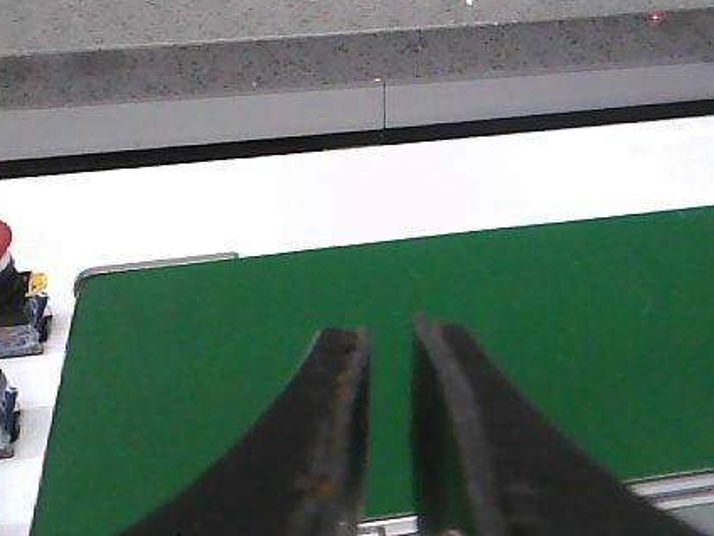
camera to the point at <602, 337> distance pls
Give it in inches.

14.7 in.

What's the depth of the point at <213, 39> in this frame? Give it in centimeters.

The camera is 53.0 cm from the point at <213, 39>.

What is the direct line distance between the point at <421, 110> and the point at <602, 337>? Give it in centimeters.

It comes to 27.3 cm.

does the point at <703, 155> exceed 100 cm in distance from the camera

no

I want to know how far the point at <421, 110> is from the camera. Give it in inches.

23.4 in or so.

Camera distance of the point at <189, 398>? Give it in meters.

The depth is 0.360 m.

